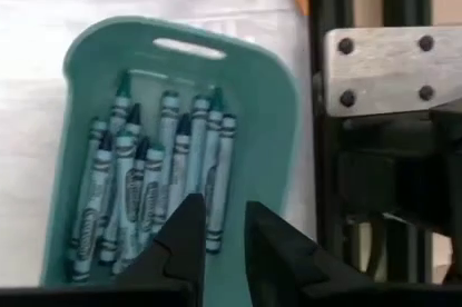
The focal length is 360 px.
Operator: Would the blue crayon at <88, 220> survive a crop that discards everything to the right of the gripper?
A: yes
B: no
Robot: A: yes
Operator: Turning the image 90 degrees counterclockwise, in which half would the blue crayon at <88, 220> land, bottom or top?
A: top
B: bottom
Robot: B: bottom
